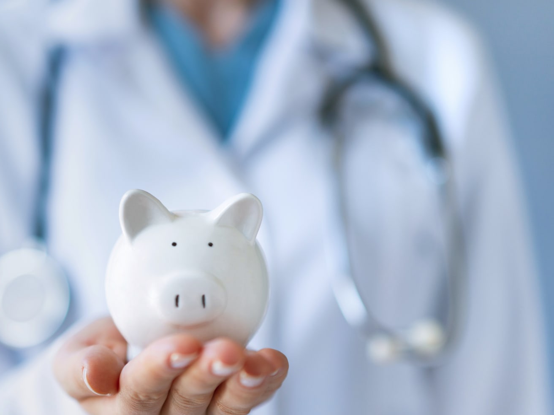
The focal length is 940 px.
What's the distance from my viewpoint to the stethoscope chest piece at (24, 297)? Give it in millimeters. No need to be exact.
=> 415
